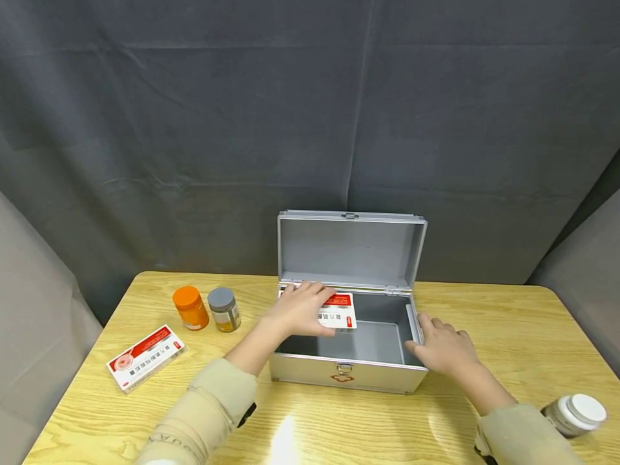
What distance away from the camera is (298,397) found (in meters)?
0.558

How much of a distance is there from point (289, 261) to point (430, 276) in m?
0.347

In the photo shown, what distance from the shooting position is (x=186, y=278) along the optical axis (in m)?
0.789

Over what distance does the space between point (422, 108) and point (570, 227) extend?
0.458 meters

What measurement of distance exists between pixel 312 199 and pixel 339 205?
53 millimetres

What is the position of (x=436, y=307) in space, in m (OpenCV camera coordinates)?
(0.276, 0.184, 0.725)

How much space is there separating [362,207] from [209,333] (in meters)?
0.437

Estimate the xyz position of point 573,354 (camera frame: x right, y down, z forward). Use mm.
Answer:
(493, 256, 647)

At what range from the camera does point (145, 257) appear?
758mm

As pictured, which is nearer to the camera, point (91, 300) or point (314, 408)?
point (314, 408)

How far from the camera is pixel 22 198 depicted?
1.650 feet

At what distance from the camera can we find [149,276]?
30.93 inches

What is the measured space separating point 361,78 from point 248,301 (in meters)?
0.540

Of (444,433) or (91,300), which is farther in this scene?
(91,300)

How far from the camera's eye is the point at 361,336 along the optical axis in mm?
658

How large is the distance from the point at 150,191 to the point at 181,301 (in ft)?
0.849

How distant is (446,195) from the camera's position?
0.621 meters

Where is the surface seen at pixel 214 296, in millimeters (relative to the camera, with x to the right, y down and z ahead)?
(-191, 143, 617)

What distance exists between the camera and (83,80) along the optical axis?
47.0 cm

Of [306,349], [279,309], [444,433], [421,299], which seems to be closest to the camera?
[279,309]

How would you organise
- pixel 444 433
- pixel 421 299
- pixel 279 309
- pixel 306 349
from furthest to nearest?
pixel 421 299
pixel 306 349
pixel 444 433
pixel 279 309

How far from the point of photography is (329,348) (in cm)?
63.1
